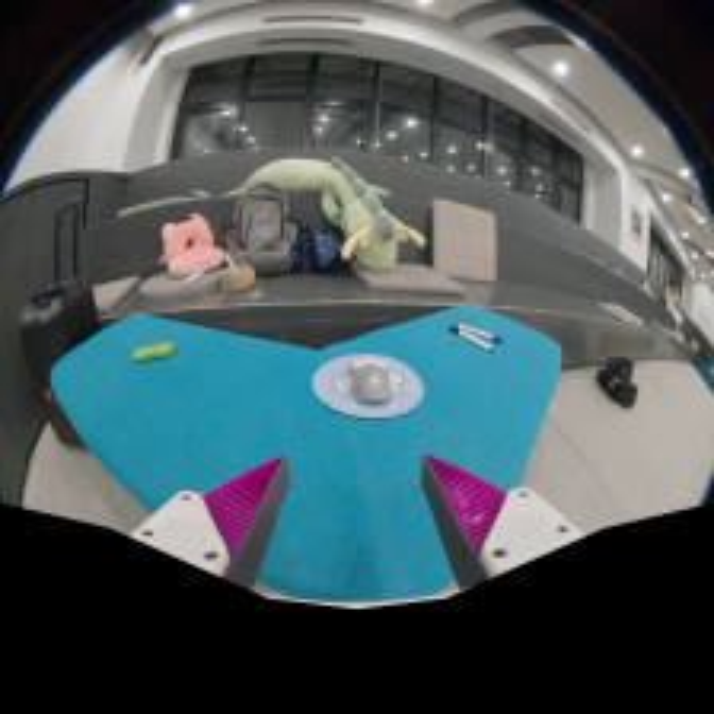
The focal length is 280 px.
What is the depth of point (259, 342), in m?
0.629
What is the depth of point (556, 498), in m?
0.683
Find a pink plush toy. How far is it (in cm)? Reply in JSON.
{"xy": [189, 247], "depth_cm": 110.7}
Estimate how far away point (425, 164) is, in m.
1.701
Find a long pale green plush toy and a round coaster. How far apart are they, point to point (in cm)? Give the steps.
Long pale green plush toy: at (355, 205), depth ~ 112.6 cm
Round coaster: at (329, 384), depth ~ 49.5 cm
Offset in the image plane ~ 72.5 cm
Depth offset = 112.6 - 49.5 = 63.1 cm
Total distance = sqrt(offset in the image plane**2 + depth offset**2) = sqrt(72.5**2 + 63.1**2) = 96.1 cm
